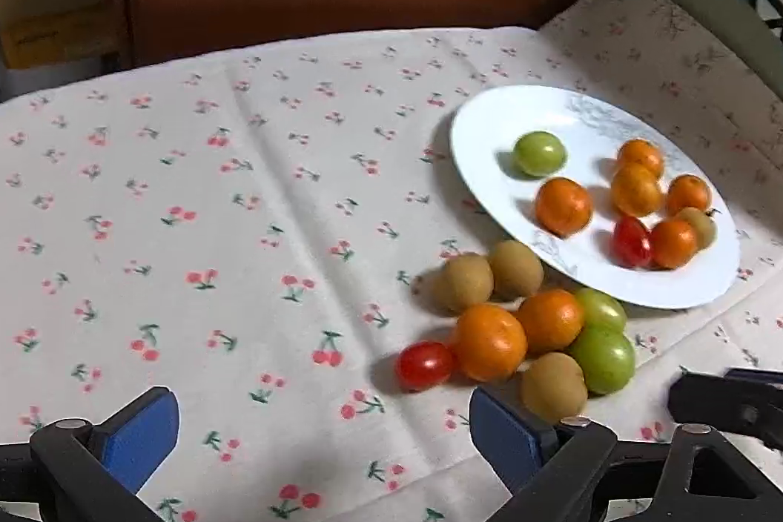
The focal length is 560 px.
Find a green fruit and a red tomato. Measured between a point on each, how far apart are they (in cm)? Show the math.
Green fruit: at (538, 153), depth ≈ 30.4 cm
Red tomato: at (425, 365), depth ≈ 21.4 cm
Difference in the image plane ≈ 13.4 cm
Depth difference = 30.4 − 21.4 = 9.0 cm
Straight-line distance = √(difference in the image plane² + depth difference²) = √(13.4² + 9.0²) = 16.1 cm
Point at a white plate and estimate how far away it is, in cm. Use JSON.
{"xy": [490, 120], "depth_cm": 34.3}
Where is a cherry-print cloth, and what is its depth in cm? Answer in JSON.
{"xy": [179, 231], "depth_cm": 26.7}
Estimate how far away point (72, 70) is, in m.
0.527
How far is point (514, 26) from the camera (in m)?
0.481
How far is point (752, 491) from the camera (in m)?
0.062
